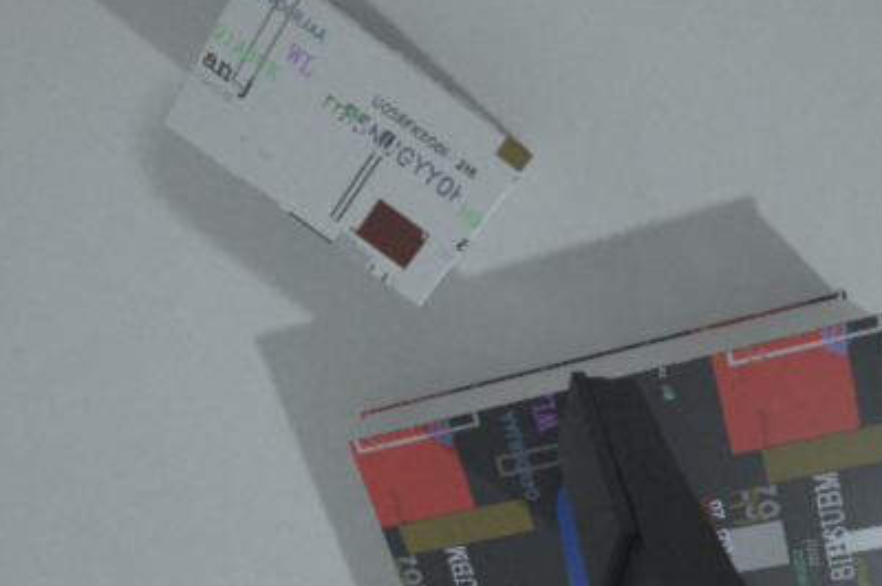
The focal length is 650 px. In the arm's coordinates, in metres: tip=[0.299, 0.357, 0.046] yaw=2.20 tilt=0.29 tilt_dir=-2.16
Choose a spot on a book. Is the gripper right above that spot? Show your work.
Book: pixel (741, 437)
Where the gripper would land: (370, 257)
Gap right in the image ≈ 0.133 m
Gap up in the image ≈ -0.071 m
Image right, in the arm's axes = (cos(yaw), sin(yaw)) = (cos(2.20), sin(2.20)) = (-0.589, 0.808)
Image up, in the arm's axes = (-sin(yaw), cos(yaw)) = (-0.808, -0.589)
Move = gap right * image right + gap up * image up = 0.133 * (-0.589, 0.808) + (-0.071) * (-0.808, -0.589) = (-0.021, 0.149) m
Goal = tip + move = (0.299, 0.357) + (-0.021, 0.149) = (0.278, 0.506) m
Length of the move = sqrt((-0.021)^2 + 0.149^2) = 0.150 m
Lined up (within 0.02 m)? 0.150 >= 0.02, so no
